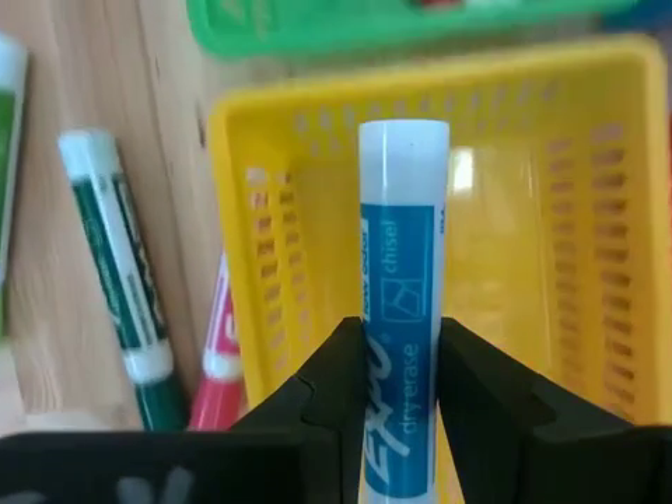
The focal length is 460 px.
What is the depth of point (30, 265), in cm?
17.8
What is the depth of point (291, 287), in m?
0.157
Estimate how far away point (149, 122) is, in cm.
17.0
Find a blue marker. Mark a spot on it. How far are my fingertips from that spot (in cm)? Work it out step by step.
Where the fingertips would meet: pixel (399, 332), depth ≈ 10.9 cm
Blue marker: pixel (403, 266), depth ≈ 8.6 cm
Ahead = object depth - fingertip depth = 8.6 - 10.9 = -2.3 cm
Right of the fingertips ≈ -0.1 cm
Down from the fingertips ≈ -1.6 cm
Distance = sqrt(ahead^2 + right^2 + down^2) = sqrt((-2.3)^2 + (-0.1)^2 + (-1.6)^2) = 2.8 cm
